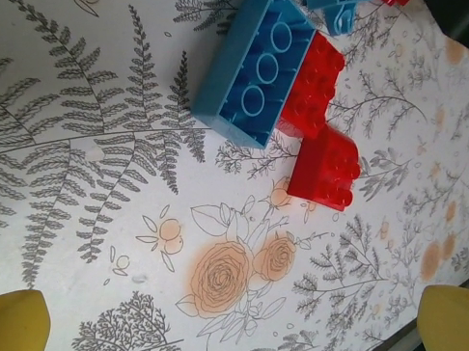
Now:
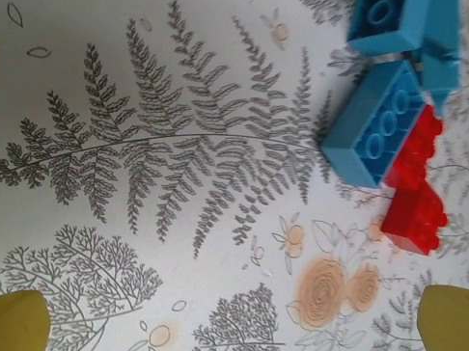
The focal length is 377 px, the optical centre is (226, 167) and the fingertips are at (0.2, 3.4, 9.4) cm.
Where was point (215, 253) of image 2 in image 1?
[59, 279]
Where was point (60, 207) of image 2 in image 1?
out of view
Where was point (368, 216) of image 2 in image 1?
[268, 183]
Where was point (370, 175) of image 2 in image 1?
[251, 138]
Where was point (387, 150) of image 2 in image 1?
[273, 100]
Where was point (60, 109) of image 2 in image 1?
out of view
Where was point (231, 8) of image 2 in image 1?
out of view
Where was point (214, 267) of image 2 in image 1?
[63, 294]
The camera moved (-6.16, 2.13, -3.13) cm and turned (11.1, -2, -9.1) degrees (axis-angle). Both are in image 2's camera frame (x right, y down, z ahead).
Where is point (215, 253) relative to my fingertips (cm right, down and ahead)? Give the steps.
Match in image 1: (59, 279)
Lens distortion: small
Corrected for the turn = (59, 279) rotated by (-11.1, 2, 9.1) degrees = (41, 332)
Disparity in x = 41 - 215 = -174 px
Pixels from centre = 41 - 226 = -185 px
Depth = (focal length * move right - pixels from centre * move ahead) / disparity = (377 * (-6.16) - (-185) * (-3.13)) / (-174) = (-2322.32 - 579.05) / (-174) = -2901.37 / (-174) = 16.7 cm
Right of the camera = (x - centre x) * depth / focal length = (215 - 226) * 16.7 / 377 = -0.5 cm
Down from the camera = (y - centre y) * depth / focal length = (253 - 167) * 16.7 / 377 = 3.8 cm
Offset = (right, down, depth) - fingertips = (-0.5, 3.8, 16.7) - (0.2, 3.4, 9.4) = (-0.7, 0.4, 7.3) cm
Between the fingers? no
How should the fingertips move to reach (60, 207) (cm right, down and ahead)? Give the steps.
Match in image 1: out of view, so can't triangulate
Estimated depth ~ 12.6 cm
Right of the camera = (x - centre x) * depth / focal length = (60 - 226) * 12.6 / 377 = -5.5 cm
Down from the camera = (y - centre y) * depth / focal length = (207 - 167) * 12.6 / 377 = 1.3 cm
Offset = (right, down, depth) - fingertips = (-5.5, 1.3, 12.6) - (0.2, 3.4, 9.4) = (-5.7, -2.1, 3.2) cm
Between the fingers? no
